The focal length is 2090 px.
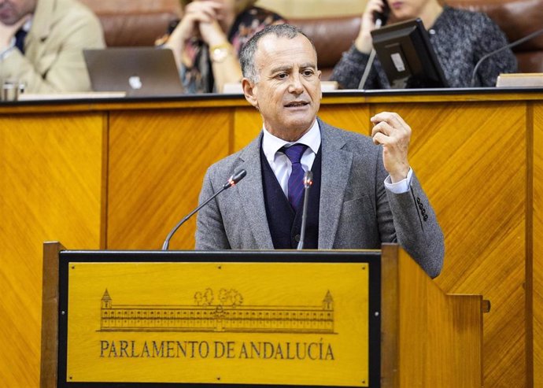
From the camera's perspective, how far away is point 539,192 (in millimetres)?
5656

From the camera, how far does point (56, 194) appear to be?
20.9ft

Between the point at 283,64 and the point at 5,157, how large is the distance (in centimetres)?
176

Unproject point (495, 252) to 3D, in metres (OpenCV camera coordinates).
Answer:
(0.61, 0.16, 5.70)

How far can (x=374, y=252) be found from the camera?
3637mm

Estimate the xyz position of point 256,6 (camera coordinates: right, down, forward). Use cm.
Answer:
(-6, -74, 819)

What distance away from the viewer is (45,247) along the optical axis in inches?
153

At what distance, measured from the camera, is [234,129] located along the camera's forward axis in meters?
6.23

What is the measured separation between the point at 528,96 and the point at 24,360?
169 centimetres

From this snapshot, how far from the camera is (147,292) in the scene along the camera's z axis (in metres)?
3.78

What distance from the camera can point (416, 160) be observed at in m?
5.87

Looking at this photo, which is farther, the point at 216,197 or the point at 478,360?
the point at 216,197

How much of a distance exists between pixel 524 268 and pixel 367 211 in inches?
35.9

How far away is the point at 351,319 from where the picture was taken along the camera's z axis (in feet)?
11.9

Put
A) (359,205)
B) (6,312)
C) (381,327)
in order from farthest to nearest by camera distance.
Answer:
(6,312), (359,205), (381,327)

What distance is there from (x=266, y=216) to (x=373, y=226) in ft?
0.83

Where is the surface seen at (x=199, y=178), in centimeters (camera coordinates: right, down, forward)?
(-22, -5, 628)

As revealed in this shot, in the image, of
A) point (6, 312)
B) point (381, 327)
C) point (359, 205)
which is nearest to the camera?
point (381, 327)

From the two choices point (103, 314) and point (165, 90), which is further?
point (165, 90)

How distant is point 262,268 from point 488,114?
224cm

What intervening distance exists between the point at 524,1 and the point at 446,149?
7.30ft

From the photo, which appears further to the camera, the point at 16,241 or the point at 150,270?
the point at 16,241

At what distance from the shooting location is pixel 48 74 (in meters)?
7.87
